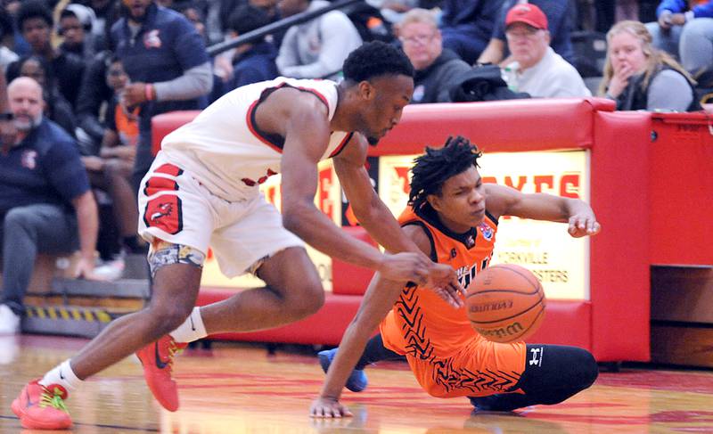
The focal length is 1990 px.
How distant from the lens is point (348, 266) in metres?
12.9

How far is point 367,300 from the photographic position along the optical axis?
27.1ft

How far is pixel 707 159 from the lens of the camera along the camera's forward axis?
454 inches

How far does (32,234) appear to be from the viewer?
16.2m

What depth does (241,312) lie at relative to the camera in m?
8.63

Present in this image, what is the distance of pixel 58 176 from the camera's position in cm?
1637

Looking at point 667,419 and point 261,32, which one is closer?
point 667,419

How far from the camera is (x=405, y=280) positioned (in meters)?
7.19

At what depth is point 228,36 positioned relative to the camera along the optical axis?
20.4 metres

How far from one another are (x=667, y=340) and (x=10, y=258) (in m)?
6.21

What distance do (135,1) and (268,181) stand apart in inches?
79.4

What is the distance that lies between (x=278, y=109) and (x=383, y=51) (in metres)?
0.48

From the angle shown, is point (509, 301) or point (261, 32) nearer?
point (509, 301)

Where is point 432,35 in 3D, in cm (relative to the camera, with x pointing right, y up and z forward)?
(54, 128, 1402)

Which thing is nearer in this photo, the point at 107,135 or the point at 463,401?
the point at 463,401

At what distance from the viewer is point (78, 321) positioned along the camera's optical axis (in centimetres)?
1594

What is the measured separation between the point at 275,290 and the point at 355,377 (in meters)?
0.95

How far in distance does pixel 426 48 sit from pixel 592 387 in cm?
405

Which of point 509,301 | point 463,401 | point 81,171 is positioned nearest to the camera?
point 509,301

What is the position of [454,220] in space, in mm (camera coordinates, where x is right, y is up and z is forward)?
(413, -15, 8347)

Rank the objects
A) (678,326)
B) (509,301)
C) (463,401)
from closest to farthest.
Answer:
(509,301) → (463,401) → (678,326)

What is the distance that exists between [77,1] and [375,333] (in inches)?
568

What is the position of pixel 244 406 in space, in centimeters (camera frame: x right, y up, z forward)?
(-52, -87, 917)
